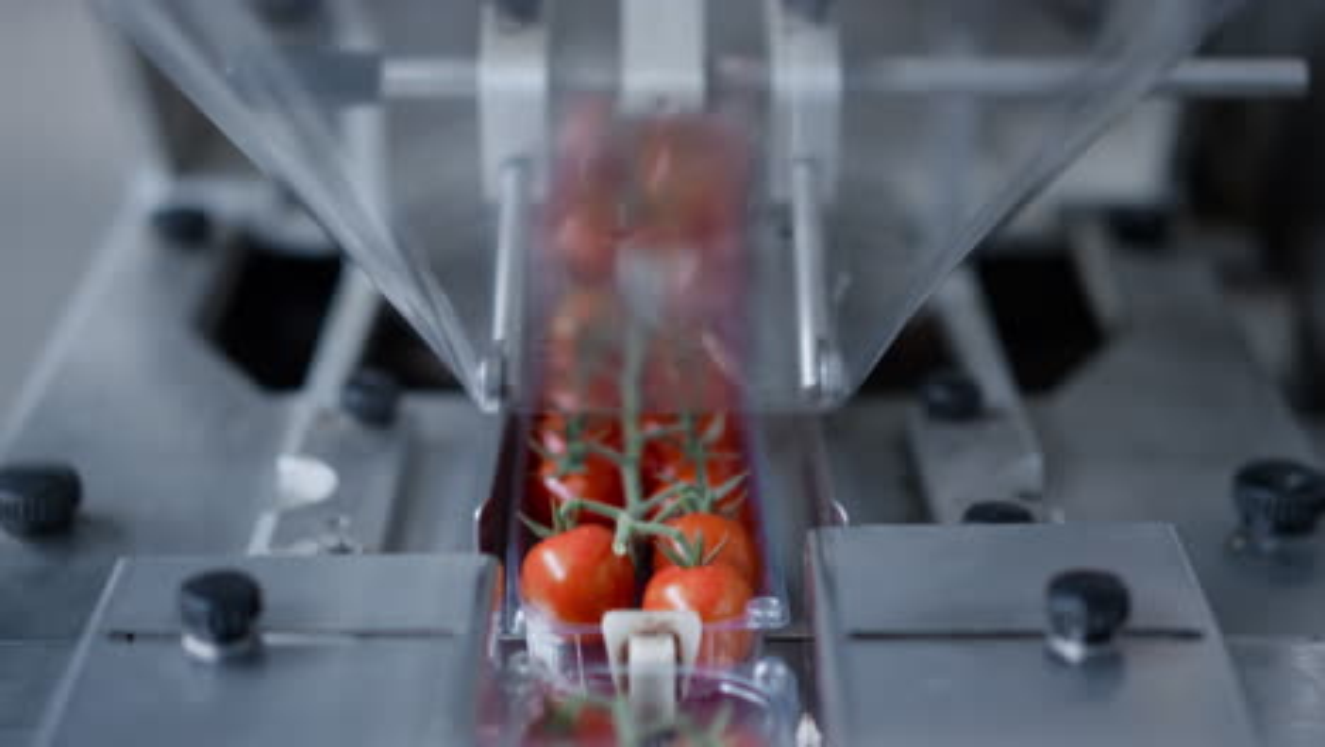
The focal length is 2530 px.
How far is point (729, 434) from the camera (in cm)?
102.2
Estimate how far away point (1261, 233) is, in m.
1.392
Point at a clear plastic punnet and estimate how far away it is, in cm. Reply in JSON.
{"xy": [638, 533], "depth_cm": 94.6}
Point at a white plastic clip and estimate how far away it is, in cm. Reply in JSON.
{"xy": [652, 657], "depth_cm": 87.2}
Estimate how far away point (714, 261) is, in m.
1.060
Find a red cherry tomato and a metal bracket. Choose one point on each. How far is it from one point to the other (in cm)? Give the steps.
Red cherry tomato: at (576, 575), depth ~ 91.4 cm
Metal bracket: at (983, 439), depth ~ 109.2 cm
Difference across the image ~ 17.6 cm
Depth difference = 109.2 - 91.4 = 17.8 cm
Distance = sqrt(difference across the image**2 + depth difference**2) = sqrt(17.6**2 + 17.8**2) = 25.0 cm
